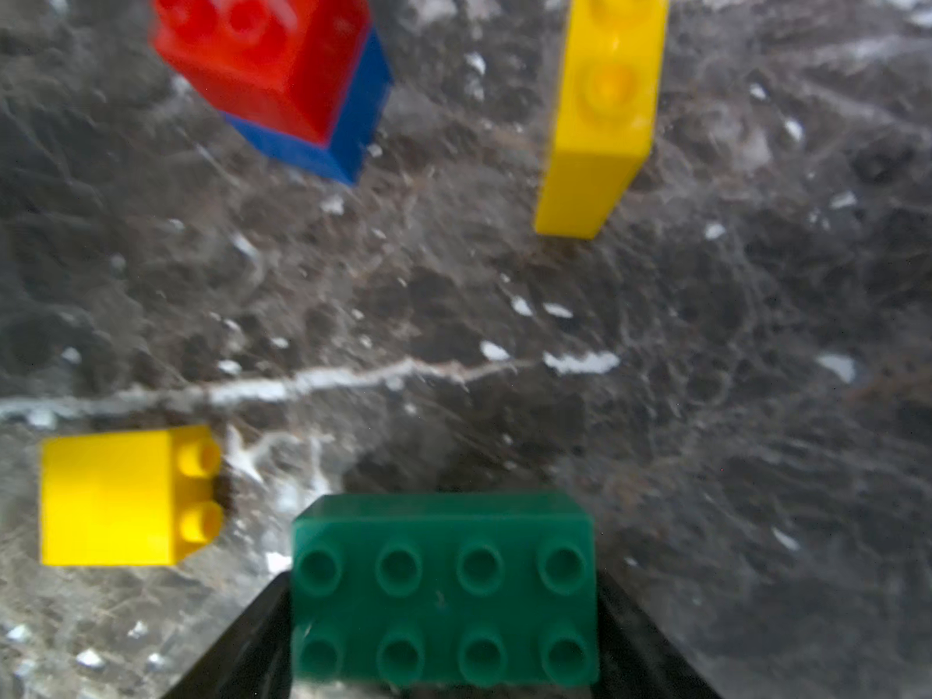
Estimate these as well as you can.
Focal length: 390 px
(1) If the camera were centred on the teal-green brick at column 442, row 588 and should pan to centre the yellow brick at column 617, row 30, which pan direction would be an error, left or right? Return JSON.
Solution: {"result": "left"}
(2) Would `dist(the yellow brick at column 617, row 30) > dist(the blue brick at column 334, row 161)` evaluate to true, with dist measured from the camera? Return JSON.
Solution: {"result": "no"}
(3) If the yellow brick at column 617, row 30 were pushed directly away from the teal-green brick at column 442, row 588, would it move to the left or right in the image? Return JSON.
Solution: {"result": "right"}
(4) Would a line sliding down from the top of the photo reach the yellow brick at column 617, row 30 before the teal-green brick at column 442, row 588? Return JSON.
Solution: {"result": "yes"}
